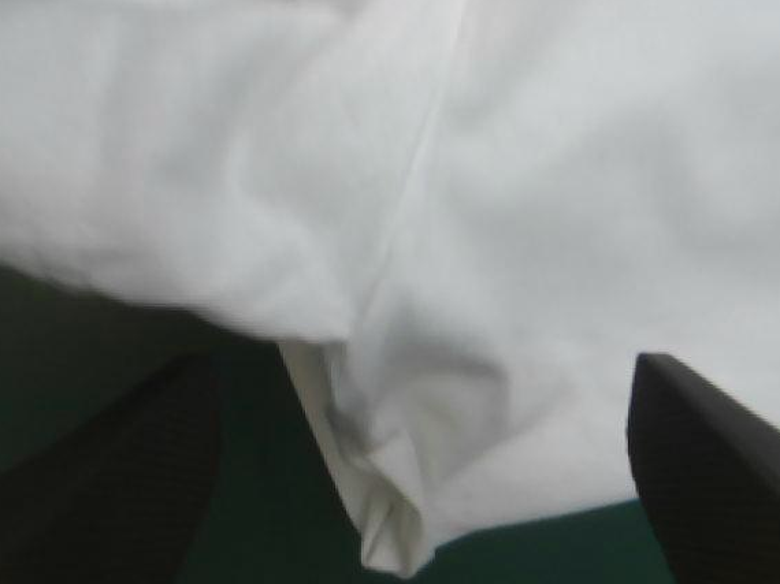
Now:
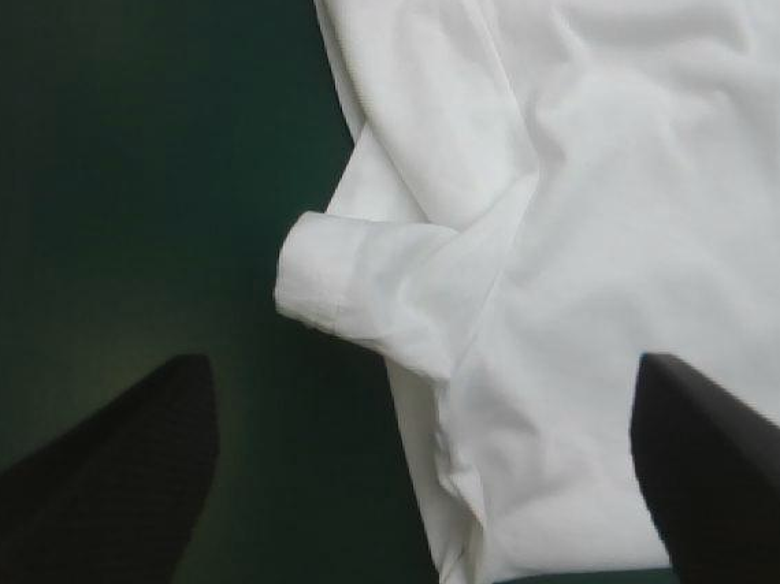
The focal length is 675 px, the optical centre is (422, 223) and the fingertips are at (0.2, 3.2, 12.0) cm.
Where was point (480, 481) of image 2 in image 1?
[413, 447]
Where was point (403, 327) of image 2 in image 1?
[246, 261]
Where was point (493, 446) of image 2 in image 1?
[431, 394]
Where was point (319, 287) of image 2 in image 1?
[23, 211]
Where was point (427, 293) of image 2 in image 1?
[289, 173]
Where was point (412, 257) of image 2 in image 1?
[243, 97]
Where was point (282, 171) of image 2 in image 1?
out of view
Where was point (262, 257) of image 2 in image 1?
out of view
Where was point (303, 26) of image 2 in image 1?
out of view
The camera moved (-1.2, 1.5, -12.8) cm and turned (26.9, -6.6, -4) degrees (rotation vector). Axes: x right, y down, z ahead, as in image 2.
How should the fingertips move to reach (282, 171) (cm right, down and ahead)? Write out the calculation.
In image 1: out of view, so can't triangulate
Depth by eye ≈ 28.3 cm
Right of the camera = (x − centre x) × depth / focal length = (282 − 422) × 28.3 / 675 = -5.9 cm
Down from the camera = (y − centre y) × depth / focal length = (171 − 223) × 28.3 / 675 = -2.2 cm
From the fingertips = (right, down, depth) − fingertips = (-5.9, -2.2, 28.3) − (0.2, 3.2, 12.0) = (-6.1, -5.4, 16.3) cm
Is that point where the fingertips would close? no
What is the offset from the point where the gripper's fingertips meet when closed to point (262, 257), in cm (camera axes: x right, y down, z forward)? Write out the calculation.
In image 1: out of view, so can't triangulate
Depth by eye ≈ 27.7 cm
Right of the camera = (x − centre x) × depth / focal length = (262 − 422) × 27.7 / 675 = -6.6 cm
Down from the camera = (y − centre y) × depth / focal length = (257 − 223) × 27.7 / 675 = 1.4 cm
From the fingertips = (right, down, depth) − fingertips = (-6.6, 1.4, 27.7) − (0.2, 3.2, 12.0) = (-6.8, -1.8, 15.7) cm
Is that point where the fingertips would close? no
